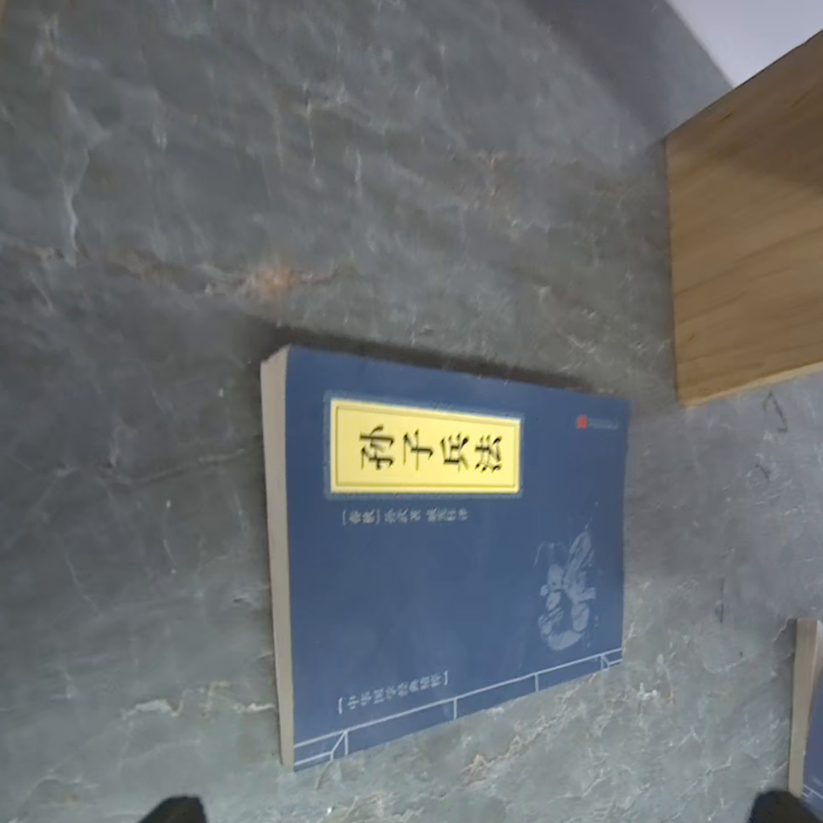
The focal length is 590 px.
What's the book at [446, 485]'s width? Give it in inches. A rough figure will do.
about 5 in
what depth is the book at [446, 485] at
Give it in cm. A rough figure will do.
about 24 cm
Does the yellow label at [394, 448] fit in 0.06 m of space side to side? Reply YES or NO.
YES
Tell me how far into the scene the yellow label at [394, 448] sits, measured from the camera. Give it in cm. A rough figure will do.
about 22 cm
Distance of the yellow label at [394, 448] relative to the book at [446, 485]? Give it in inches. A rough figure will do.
about 1 in
